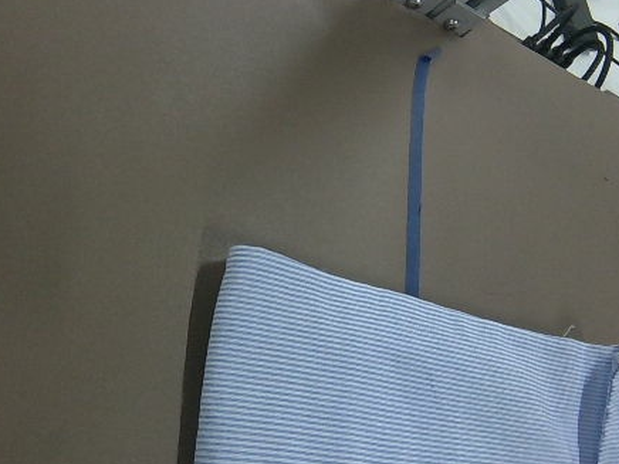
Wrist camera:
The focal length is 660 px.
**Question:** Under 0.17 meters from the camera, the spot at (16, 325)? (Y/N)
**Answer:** N

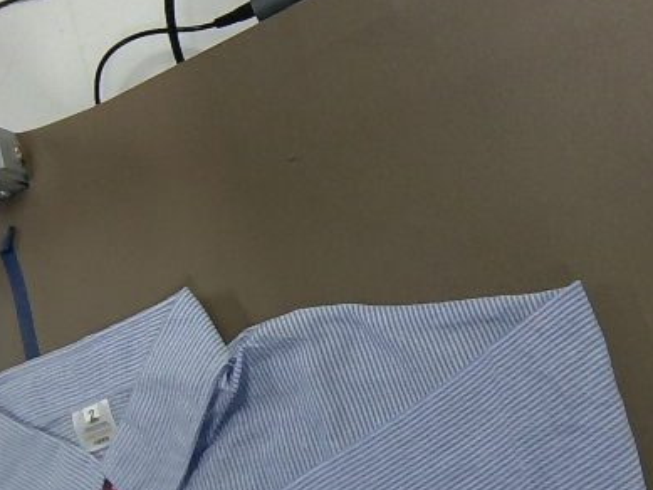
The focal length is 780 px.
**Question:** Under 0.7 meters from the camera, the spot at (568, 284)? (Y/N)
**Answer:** Y

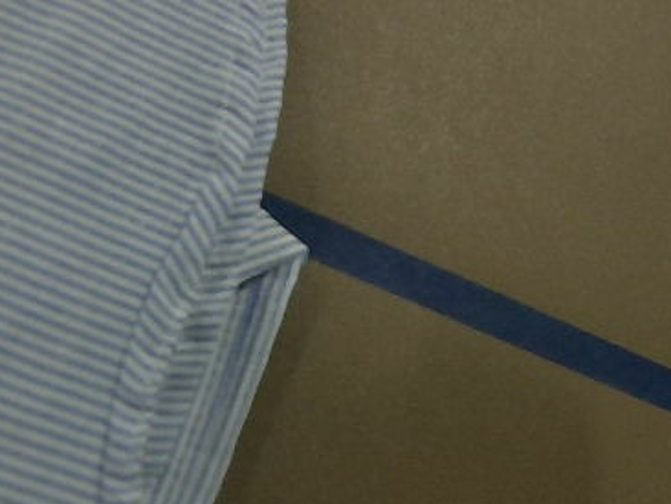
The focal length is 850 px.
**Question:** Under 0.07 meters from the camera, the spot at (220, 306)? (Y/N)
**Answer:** N

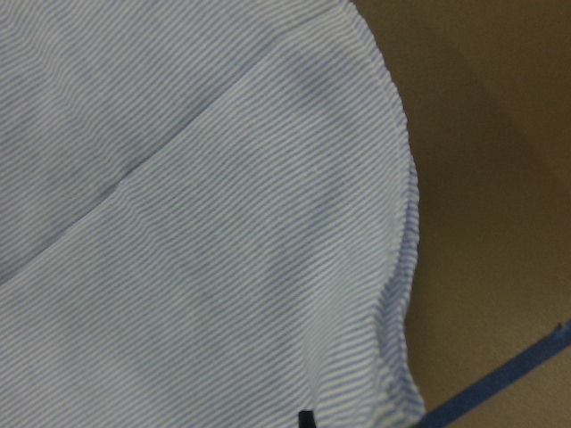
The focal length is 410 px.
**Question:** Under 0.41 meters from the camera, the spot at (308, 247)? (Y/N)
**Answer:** Y

